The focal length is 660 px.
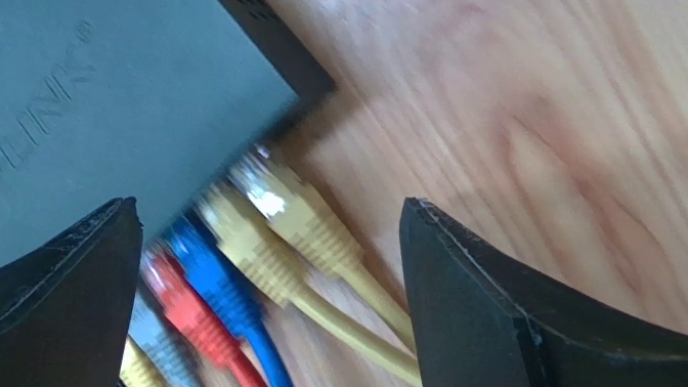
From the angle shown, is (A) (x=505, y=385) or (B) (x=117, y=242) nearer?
(A) (x=505, y=385)

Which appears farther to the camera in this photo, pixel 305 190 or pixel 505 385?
pixel 305 190

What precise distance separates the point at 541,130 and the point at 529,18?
0.084ft

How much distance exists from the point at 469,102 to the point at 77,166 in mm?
106

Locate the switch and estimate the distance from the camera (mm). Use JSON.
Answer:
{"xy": [71, 81], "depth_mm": 171}

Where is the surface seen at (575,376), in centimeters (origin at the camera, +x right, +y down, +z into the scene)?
(2.2, 1.7, 6.6)

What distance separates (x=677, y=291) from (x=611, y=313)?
7.6cm

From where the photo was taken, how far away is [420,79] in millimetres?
163

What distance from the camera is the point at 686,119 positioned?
0.476 feet

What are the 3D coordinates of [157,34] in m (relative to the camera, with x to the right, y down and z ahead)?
(-0.046, -0.039, 0.158)

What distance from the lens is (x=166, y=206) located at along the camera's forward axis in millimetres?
169

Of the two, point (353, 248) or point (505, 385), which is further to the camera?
point (353, 248)

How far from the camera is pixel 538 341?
0.249 feet

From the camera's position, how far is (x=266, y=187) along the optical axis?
16.9 cm

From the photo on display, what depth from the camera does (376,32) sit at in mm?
164

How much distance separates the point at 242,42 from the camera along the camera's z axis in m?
0.149

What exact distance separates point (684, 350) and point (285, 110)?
0.099m

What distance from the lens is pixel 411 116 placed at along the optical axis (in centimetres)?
16.6
